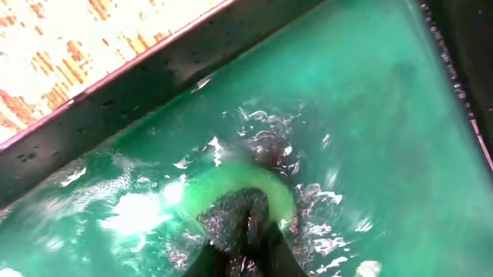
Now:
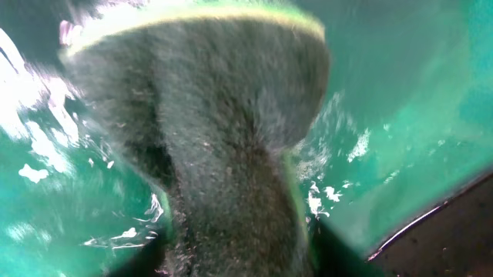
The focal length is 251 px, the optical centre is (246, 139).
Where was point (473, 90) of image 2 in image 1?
[453, 235]
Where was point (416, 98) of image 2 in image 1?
[401, 243]
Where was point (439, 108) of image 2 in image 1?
[425, 251]
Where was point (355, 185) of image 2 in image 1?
out of view
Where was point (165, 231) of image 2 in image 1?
on the gripper
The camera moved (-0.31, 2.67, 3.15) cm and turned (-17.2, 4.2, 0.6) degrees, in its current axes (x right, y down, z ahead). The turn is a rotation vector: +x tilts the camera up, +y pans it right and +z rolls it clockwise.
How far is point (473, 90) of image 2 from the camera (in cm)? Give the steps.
Match in image 1: (453, 235)
Lens distortion: small
Corrected for the turn = (453, 235) rotated by (17.2, -4.2, -0.6) degrees = (413, 151)
Shift in y = 151 - 90 = 61 px
Pixels from centre = 151 - 139 = 12 px
Depth = (focal length * move down - pixels from centre * move ahead) / shift = (251 * 2.67 - 12 * 3.15) / 61 = (670.17 - 37.8) / 61 = 632.37 / 61 = 10.4 cm
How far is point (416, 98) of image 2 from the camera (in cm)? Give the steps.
Match in image 1: (401, 243)
Lens distortion: small
Corrected for the turn = (401, 243) rotated by (17.2, -4.2, -0.6) degrees = (368, 159)
Shift in y = 159 - 98 = 61 px
Pixels from centre = 159 - 139 = 20 px
Depth = (focal length * move down - pixels from centre * move ahead) / shift = (251 * 2.67 - 20 * 3.15) / 61 = (670.17 - 63) / 61 = 607.17 / 61 = 10.0 cm
